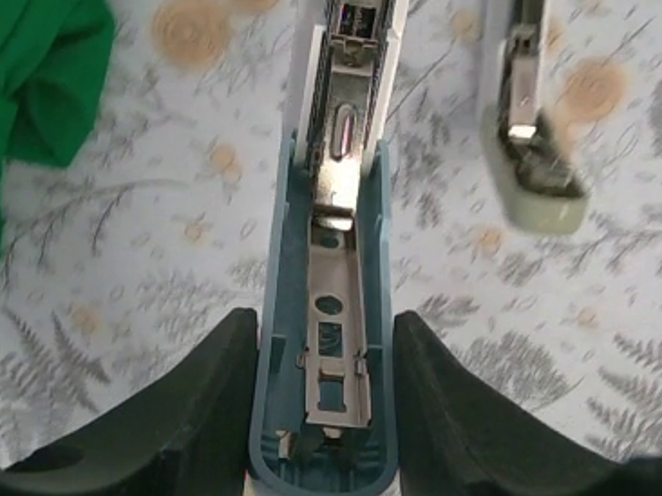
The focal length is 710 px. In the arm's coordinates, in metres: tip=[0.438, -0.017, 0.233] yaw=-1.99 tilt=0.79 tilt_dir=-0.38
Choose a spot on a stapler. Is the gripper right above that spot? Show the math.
Stapler: at (324, 455)
Where the gripper would land: (320, 318)
Error right in the picture ≈ 0.003 m
Error up in the picture ≈ -0.021 m
Picture right, in the arm's axes = (cos(yaw), sin(yaw)) = (cos(-1.99), sin(-1.99)) = (-0.407, -0.913)
Picture up, in the arm's axes = (-sin(yaw), cos(yaw)) = (0.913, -0.407)
Move = error right × picture right + error up × picture up = 0.003 × (-0.407, -0.913) + (-0.021) × (0.913, -0.407) = (-0.020, 0.006) m
New position = tip + move = (0.438, -0.017) + (-0.020, 0.006) = (0.418, -0.011) m
Distance to move = √((-0.020)² + 0.006²) = 0.021 m
Lined up (within 0.02 m)? 0.021 ≥ 0.02, so no
